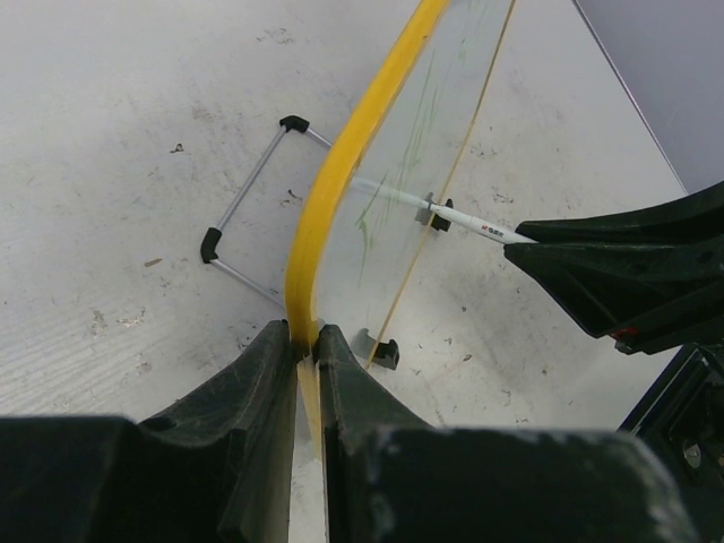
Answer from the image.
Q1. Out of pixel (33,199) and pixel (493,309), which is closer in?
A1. pixel (33,199)

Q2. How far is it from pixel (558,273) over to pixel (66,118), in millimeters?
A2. 347 millimeters

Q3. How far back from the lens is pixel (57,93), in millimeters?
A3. 325 millimeters

